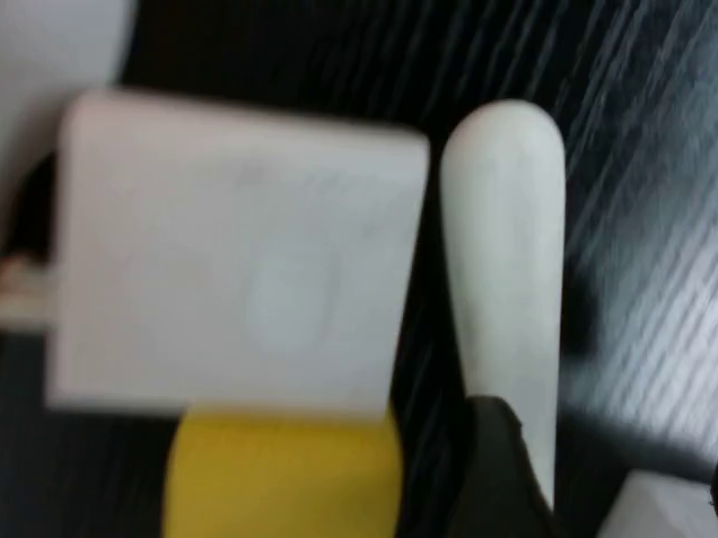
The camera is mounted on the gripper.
The surface at (x=94, y=288) or the surface at (x=73, y=508), which one's closer?
[A] the surface at (x=73, y=508)
[B] the surface at (x=94, y=288)
Answer: [B] the surface at (x=94, y=288)
What depth does the camera see the surface at (x=385, y=310) at?
[A] 4.3 in
[B] 2.2 in
Answer: [A] 4.3 in
How far into the scene is the surface at (x=637, y=461), counting from the camera?
[A] 2.7 in
[B] 5.8 in
Answer: [B] 5.8 in
What distance is the surface at (x=283, y=371) from the camera at?
[A] 2.7 in
[B] 10.9 in
[C] 4.3 in
[D] 6.9 in
Answer: [C] 4.3 in
Depth estimate for the surface at (x=198, y=338), please.
[A] 1.9 in
[B] 0.4 in
[C] 0.9 in
[D] 4.2 in
Answer: [D] 4.2 in
Less than 8 in between the lens and the surface at (x=219, y=414)?
[A] Yes
[B] No
Answer: [A] Yes
distance the surface at (x=637, y=461) and the surface at (x=385, y=310)
[A] 5.7 in
[B] 3.0 in
Answer: [B] 3.0 in
Estimate the real-world distance between the surface at (x=283, y=371) and the surface at (x=73, y=508).
[A] 2.7 in
[B] 1.0 in
[C] 1.6 in
Answer: [A] 2.7 in
